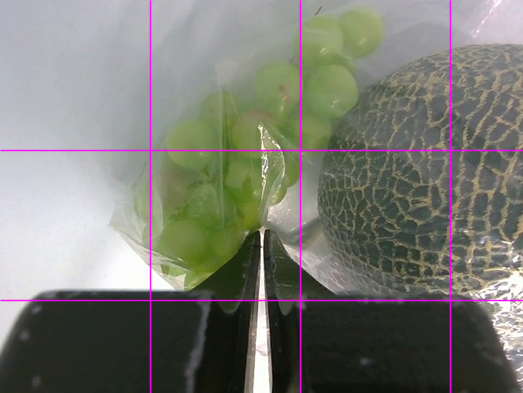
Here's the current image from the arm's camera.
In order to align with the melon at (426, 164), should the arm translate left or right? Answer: right
